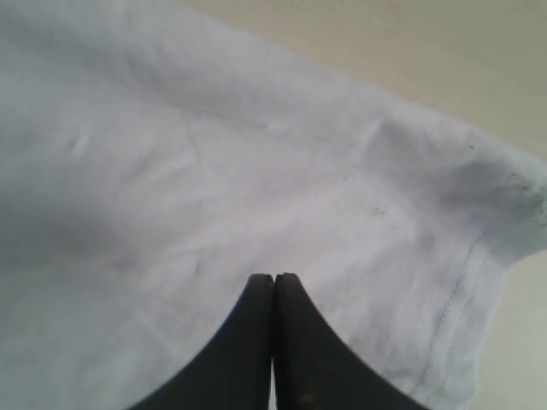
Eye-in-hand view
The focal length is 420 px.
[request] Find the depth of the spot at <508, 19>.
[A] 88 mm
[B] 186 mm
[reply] [B]
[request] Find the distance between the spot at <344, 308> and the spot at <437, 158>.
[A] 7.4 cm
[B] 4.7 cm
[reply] [A]
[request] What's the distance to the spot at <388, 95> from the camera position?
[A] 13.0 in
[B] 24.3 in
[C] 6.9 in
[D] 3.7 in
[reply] [C]
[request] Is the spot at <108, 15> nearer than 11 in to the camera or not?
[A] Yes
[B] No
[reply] [A]
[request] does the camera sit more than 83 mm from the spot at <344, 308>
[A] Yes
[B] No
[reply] [A]
